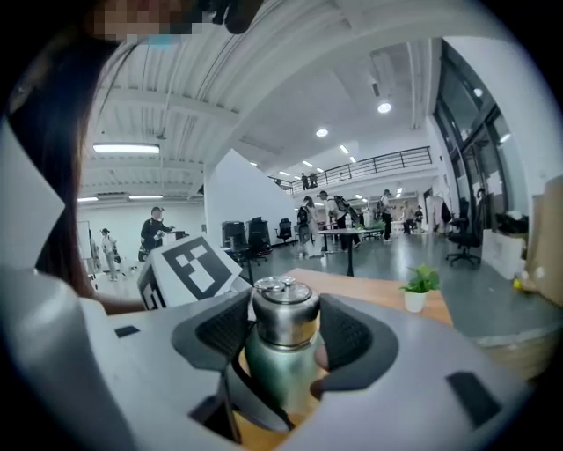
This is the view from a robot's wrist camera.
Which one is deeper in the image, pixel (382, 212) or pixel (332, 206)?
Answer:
pixel (382, 212)
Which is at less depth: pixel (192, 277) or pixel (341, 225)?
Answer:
pixel (192, 277)
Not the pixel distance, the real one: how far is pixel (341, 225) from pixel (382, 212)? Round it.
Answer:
about 6 feet
